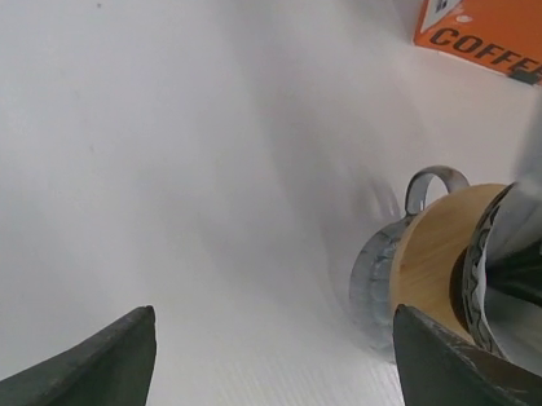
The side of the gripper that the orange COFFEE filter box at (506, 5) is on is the right.
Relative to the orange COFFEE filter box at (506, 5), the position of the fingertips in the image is lower.
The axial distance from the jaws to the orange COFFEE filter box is 248 millimeters.
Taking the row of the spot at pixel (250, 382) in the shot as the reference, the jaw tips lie above it.
